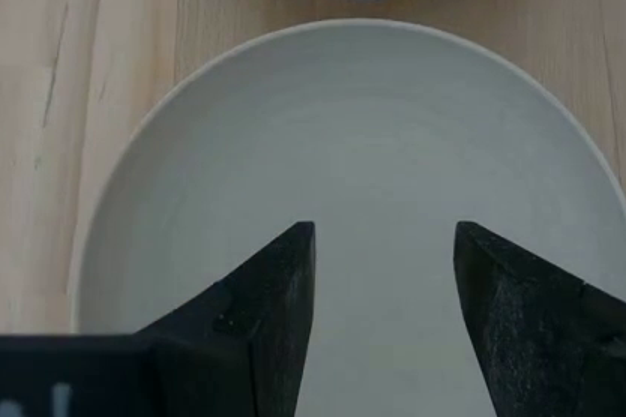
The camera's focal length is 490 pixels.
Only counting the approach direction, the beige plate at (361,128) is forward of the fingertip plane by 11.4 centimetres.
